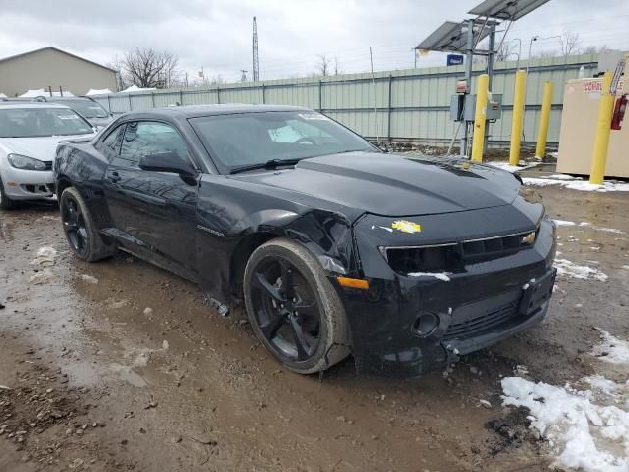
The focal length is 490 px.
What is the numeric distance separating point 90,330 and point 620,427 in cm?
323

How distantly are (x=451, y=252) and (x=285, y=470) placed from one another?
4.07ft

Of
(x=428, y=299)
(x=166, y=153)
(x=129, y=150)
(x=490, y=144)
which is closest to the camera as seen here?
(x=428, y=299)

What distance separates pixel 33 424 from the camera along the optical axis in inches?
94.9

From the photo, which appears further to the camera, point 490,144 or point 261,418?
point 490,144

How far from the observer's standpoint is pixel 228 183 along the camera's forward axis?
3.01 m

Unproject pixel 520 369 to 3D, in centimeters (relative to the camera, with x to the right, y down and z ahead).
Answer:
(116, 75, 278)

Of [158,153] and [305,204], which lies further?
[158,153]

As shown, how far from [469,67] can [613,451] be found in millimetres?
9181

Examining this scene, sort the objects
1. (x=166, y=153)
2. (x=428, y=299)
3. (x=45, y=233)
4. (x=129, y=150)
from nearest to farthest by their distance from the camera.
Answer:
(x=428, y=299) → (x=166, y=153) → (x=129, y=150) → (x=45, y=233)

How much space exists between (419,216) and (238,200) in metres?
1.07

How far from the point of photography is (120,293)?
414 cm

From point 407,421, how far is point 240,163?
1.87 metres

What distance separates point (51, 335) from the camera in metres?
3.40

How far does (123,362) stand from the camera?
302cm

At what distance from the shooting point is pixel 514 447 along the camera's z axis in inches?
86.0

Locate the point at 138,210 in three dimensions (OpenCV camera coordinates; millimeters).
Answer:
(-1348, -197, 3779)

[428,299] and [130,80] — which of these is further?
[130,80]

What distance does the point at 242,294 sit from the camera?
3.13 meters

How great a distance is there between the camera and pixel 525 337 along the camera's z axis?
3.16m

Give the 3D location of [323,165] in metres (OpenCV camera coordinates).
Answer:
(0.06, -0.44, 3.10)

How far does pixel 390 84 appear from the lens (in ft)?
51.3

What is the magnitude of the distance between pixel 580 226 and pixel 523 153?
715cm
